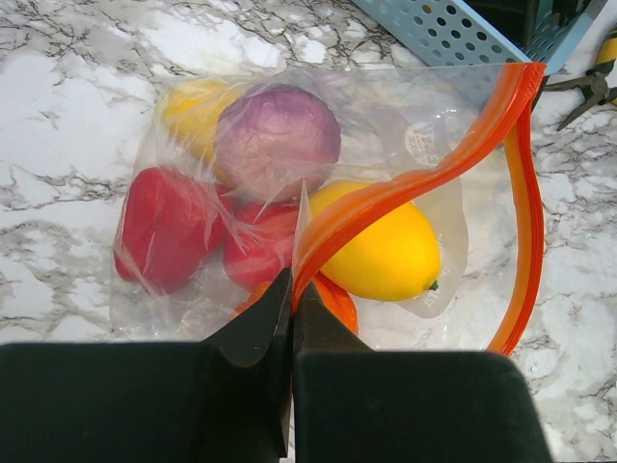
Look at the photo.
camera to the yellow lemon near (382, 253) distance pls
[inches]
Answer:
Approximately 8.2 inches.
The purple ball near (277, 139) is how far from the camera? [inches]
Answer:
Approximately 9.0 inches.
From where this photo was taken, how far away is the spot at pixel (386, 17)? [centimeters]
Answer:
Approximately 32.3 centimeters.
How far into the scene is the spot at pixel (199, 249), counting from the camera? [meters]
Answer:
Approximately 0.251 meters.
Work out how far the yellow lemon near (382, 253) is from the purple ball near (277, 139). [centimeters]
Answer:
Approximately 9.3 centimeters.
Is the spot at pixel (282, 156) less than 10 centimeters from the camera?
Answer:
No.
